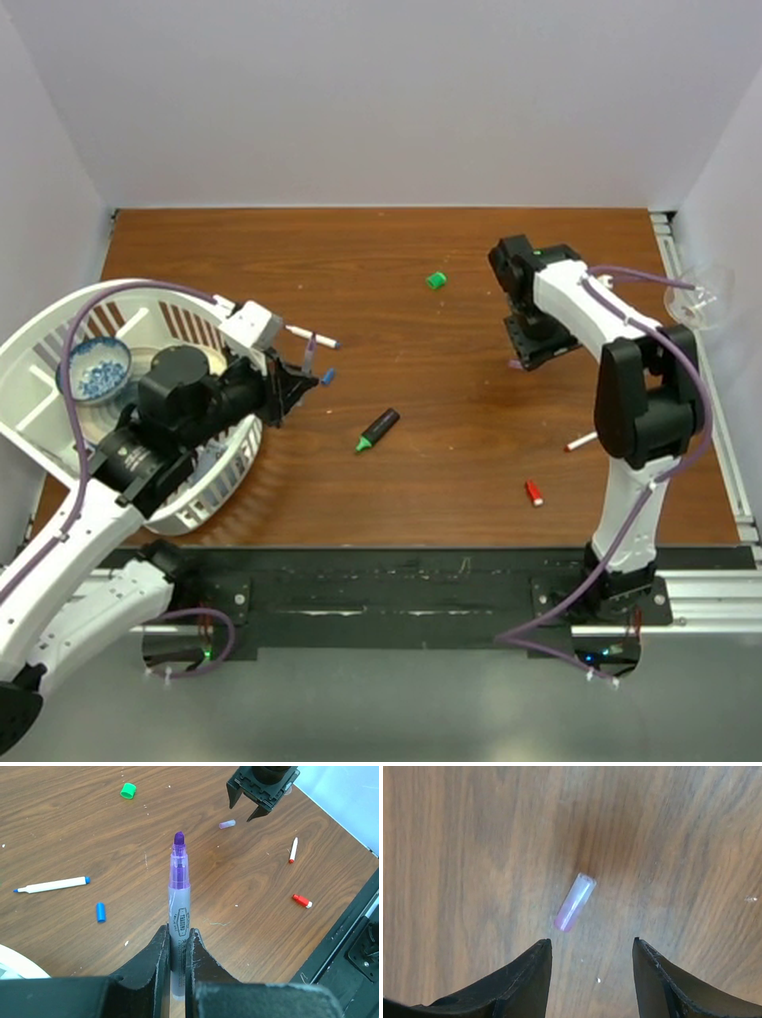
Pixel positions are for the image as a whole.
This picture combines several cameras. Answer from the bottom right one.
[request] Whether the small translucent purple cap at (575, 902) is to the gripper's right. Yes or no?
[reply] no
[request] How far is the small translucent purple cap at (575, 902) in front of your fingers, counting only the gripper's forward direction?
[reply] Estimated 4.5 centimeters.
